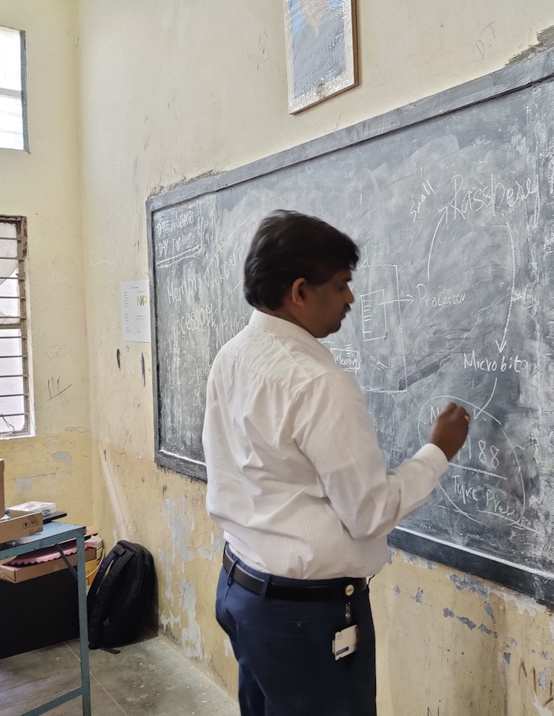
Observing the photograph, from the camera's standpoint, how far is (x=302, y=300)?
1282 mm

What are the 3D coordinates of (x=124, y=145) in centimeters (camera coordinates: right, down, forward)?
(-78, -109, 326)

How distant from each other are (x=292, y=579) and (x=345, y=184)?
114 centimetres

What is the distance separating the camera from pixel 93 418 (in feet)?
12.5

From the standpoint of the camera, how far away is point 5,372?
3678 mm

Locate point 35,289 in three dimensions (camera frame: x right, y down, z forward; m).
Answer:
(-1.42, -0.40, 3.71)

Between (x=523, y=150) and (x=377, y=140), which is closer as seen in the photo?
(x=523, y=150)

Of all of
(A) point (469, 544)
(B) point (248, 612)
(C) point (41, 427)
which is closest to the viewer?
(B) point (248, 612)

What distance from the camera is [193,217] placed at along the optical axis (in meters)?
2.66

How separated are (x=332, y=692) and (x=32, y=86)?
3.67m

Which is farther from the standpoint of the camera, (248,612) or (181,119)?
(181,119)

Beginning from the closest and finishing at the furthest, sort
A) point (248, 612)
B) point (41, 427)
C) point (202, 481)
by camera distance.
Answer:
point (248, 612)
point (202, 481)
point (41, 427)

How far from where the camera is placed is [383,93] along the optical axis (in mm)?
1744

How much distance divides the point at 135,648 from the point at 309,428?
232 cm

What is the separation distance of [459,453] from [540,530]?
26 cm

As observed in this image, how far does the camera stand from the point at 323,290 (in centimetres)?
129

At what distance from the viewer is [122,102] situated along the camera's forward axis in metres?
3.27

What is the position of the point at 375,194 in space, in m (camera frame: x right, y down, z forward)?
(0.27, -0.45, 1.77)

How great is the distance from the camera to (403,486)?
47.2 inches

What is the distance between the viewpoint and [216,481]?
4.66 ft

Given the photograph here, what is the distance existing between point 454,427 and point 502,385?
21 cm

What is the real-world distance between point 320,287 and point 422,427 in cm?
59
